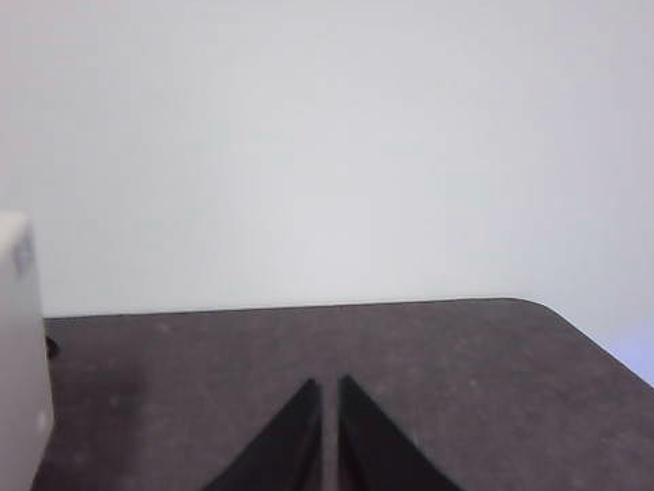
What's the straight distance from the spot at pixel [142, 116] over to the spot at pixel [233, 93] (centimetres)? A rough figure will do. Number only.
=> 10
What's the straight distance from the spot at pixel [143, 64] over to the spot at pixel [601, 98] (centimetres)? A rough figure will do. Number only.
=> 53
What's the straight distance from the spot at pixel [310, 15] over to the spot at pixel [133, 246] (centimetres)? A rough figure will do. Number only.
=> 32
How far is the spot at pixel [143, 64] from me, looking through this camera (centimetres)? A rough figure will do. Number only.
=> 63
The spot at pixel [133, 246] — depth (centimetres)? A rough figure will do. Number only.
=> 70
How far off is the spot at pixel [601, 98] from whoever took this picture (centimetres)? A rough figure will do. Number only.
=> 74
What's the camera's distance to the spot at pixel [503, 482] (centimetres)? A rough figure will do. Number only.
=> 49
